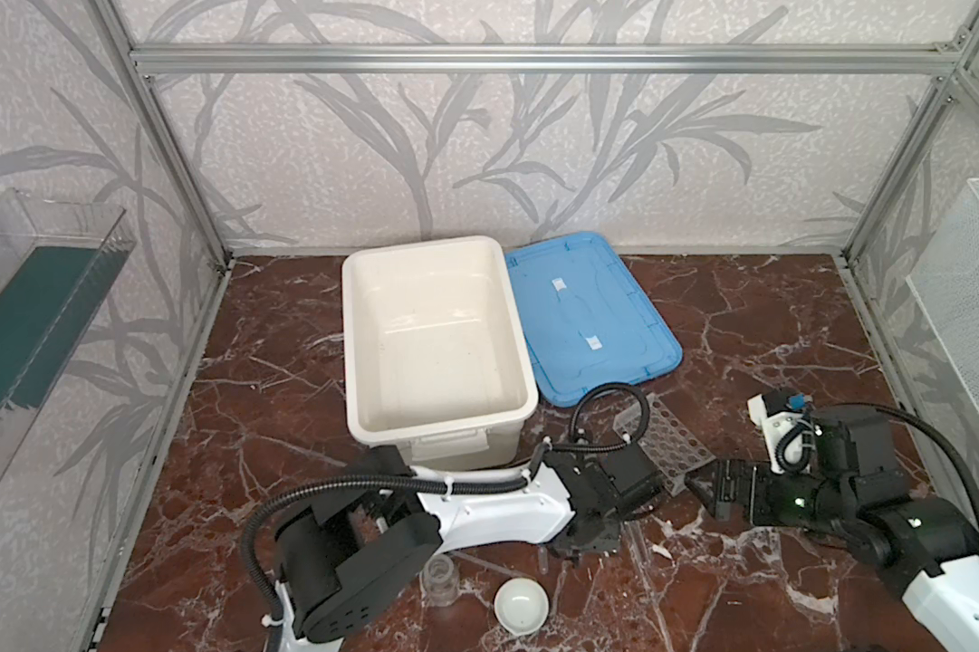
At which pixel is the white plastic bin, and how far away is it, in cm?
(439, 372), 106.6 cm
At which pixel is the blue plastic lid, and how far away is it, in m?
(590, 327), 1.120 m
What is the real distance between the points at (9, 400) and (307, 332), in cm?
53.8
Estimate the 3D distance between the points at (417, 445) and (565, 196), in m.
0.57
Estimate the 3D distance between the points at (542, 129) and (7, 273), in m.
0.75
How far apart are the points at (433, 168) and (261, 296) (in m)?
0.38
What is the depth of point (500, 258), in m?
1.00
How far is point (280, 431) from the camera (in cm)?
100.5
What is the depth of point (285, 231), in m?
1.25
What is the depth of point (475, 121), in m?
1.08
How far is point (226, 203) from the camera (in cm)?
119.0
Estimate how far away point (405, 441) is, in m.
0.81
